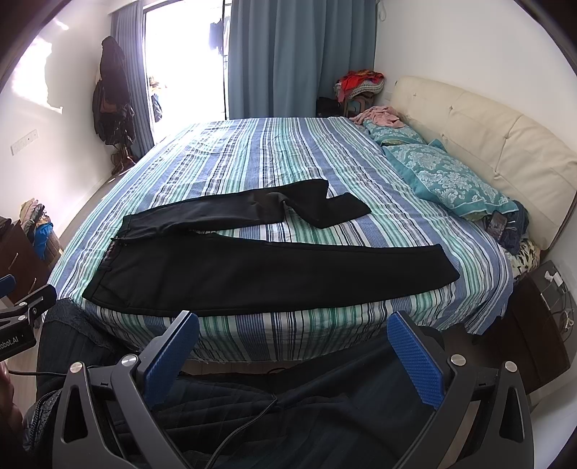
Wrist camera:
Depth-wise, of pixel (364,279) and pixel (120,206), the nearer is pixel (364,279).
Pixel (283,136) lies at roughly 1.29 m from the camera.
When pixel (383,211) and pixel (321,79) are compared by camera distance, the farther is pixel (321,79).
The camera sees pixel (226,153) at a depth of 1.02 m.
The actual distance between pixel (226,153) and pixel (383,211) is close to 0.81 m.
The picture puts pixel (260,137) at a depth of 1.23 m.
